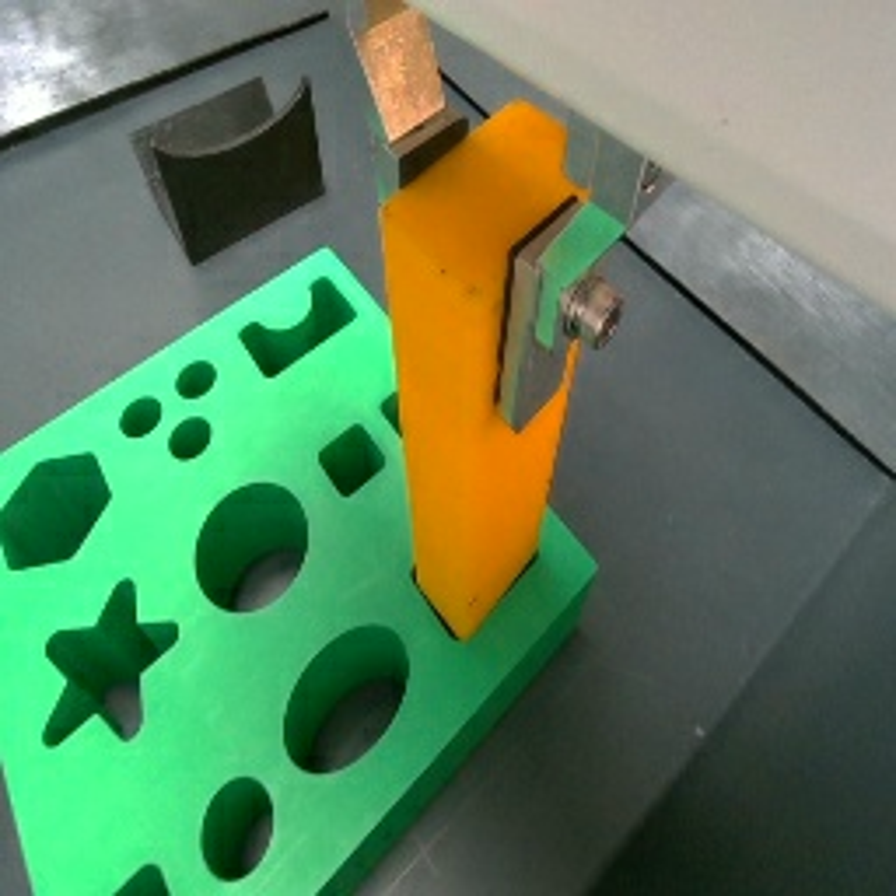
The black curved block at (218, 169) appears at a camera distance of 0.399 m.
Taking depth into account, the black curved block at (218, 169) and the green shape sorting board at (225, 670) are 0.290 m apart.
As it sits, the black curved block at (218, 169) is 0.069 m tall.
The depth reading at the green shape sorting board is 0.229 m.
